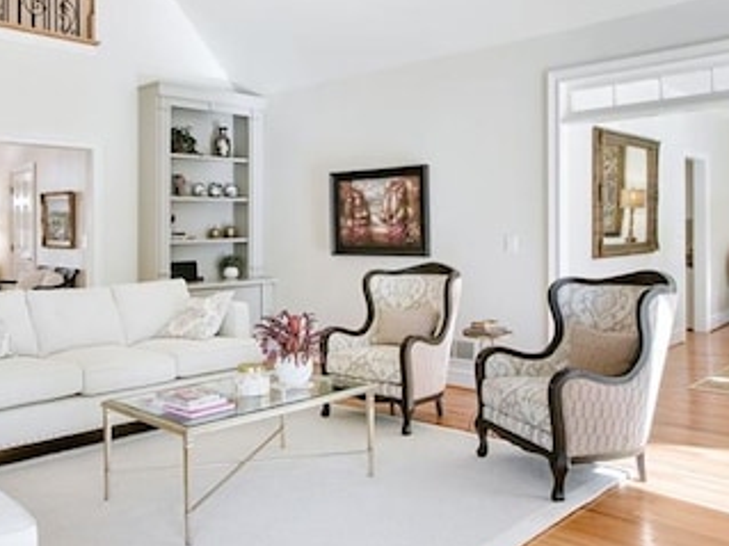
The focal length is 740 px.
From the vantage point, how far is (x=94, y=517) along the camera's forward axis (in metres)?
3.22

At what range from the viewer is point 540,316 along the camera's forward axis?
5.79 meters

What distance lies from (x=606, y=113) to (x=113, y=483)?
13.7 ft

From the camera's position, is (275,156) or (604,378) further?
(275,156)

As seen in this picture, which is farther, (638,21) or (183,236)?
(183,236)

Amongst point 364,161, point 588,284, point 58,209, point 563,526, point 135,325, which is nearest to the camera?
point 563,526

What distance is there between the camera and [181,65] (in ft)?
23.1

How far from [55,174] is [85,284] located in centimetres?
219

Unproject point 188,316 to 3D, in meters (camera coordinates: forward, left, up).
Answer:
(5.23, 1.28, -0.31)

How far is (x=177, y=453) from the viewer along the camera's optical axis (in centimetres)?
420

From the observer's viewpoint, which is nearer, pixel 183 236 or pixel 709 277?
pixel 183 236

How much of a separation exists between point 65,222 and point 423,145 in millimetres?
4335

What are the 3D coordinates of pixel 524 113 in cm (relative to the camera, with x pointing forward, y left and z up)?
(583, -122, 125)

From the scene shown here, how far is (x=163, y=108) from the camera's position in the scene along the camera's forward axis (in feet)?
21.4

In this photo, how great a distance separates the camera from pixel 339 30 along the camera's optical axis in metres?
6.38

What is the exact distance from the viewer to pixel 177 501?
345cm

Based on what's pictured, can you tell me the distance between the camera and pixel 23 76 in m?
5.81

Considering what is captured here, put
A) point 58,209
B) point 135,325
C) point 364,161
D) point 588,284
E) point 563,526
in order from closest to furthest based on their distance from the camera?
1. point 563,526
2. point 588,284
3. point 135,325
4. point 364,161
5. point 58,209

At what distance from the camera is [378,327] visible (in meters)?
5.40

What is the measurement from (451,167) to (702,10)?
212cm

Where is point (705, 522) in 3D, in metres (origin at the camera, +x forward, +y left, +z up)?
(3.44, -1.48, -1.09)

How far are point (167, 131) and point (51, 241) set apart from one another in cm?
281

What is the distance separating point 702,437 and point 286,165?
4.47 meters
